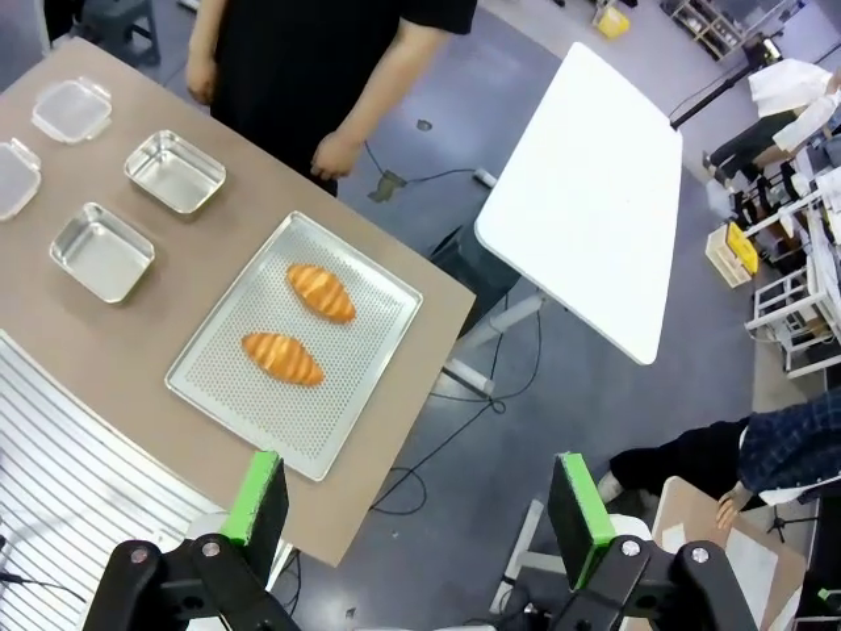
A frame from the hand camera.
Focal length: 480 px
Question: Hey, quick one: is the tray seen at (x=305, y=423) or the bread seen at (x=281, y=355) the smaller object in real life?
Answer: The bread.

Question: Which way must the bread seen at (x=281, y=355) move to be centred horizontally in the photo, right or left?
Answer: Right.

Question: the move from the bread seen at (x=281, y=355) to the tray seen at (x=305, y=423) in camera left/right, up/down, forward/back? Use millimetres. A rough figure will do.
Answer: Right: 31 millimetres, down: 116 millimetres and forward: 25 millimetres.

